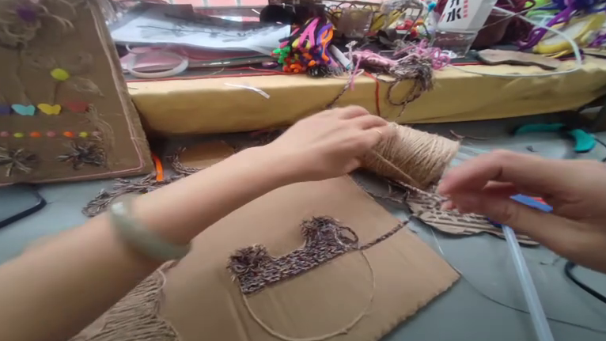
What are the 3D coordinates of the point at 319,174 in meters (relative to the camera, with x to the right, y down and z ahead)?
(0.013, 0.003, 0.204)

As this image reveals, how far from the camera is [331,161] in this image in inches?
8.05

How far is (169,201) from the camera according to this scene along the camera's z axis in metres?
0.15

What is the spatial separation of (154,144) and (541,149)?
62.0 cm

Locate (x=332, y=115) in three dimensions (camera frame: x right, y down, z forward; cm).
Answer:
(2.8, -7.1, 23.4)

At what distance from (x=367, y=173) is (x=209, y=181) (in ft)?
0.71

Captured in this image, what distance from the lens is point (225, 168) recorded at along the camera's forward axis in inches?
6.82

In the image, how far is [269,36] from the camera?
353mm

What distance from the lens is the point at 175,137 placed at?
387 mm

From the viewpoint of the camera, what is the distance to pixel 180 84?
0.987ft

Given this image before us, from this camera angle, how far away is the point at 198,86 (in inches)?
11.73

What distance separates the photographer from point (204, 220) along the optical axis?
6.26 inches

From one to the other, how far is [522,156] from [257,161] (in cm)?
14.9

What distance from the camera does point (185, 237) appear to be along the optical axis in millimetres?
155

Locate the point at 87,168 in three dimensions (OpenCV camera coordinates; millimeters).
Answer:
(-274, -3, 300)

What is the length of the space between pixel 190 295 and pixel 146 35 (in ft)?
1.46
